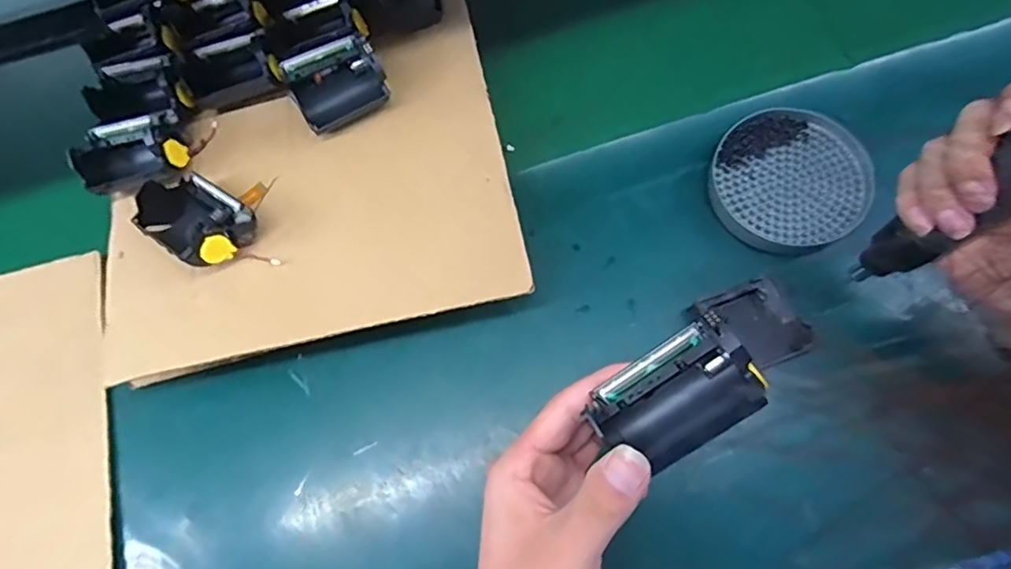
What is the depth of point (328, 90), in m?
0.419
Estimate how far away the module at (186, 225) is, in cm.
39.9
